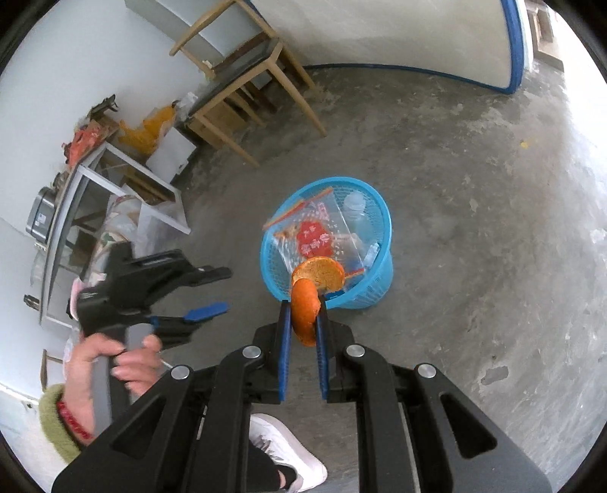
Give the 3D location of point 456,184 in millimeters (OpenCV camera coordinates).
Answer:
(399, -170, 486)

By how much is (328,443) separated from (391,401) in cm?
54.8

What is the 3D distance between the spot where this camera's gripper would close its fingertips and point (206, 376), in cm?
7.0

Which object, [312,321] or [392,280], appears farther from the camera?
[392,280]

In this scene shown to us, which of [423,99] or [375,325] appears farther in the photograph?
[423,99]

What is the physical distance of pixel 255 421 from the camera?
1.593 feet

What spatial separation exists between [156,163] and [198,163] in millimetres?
355

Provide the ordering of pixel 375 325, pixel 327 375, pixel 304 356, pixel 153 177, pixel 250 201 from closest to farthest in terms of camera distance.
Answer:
pixel 327 375 → pixel 375 325 → pixel 304 356 → pixel 250 201 → pixel 153 177

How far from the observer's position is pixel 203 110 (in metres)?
0.710

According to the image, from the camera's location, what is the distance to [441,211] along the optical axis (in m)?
0.488

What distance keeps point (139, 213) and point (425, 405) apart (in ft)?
2.679

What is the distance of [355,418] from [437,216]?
0.506m

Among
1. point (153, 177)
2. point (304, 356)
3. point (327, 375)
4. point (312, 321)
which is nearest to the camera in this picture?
point (327, 375)

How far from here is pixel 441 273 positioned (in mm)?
439

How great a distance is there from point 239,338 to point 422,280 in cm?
55.1

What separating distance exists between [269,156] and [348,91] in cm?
49.9

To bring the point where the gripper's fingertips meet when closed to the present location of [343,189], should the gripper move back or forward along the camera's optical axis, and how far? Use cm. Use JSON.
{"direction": "forward", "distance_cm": 29.2}

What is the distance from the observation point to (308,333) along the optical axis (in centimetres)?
10.8

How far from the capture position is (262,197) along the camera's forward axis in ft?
2.940

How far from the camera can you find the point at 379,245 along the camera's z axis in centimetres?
35.8

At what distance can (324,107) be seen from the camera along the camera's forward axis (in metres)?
0.938

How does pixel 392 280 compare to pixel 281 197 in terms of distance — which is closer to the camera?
pixel 392 280

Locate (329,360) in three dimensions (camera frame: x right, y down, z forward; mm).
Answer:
(10, 39, 77)

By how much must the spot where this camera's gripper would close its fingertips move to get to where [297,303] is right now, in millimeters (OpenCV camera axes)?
(-2, -11, -20)

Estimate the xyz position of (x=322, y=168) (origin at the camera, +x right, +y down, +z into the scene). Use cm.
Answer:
(7.6, -28.4, 77.1)

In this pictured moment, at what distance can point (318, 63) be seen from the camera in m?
1.150

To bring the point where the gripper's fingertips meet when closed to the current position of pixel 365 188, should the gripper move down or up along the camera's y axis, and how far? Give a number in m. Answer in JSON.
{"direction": "up", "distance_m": 0.141}
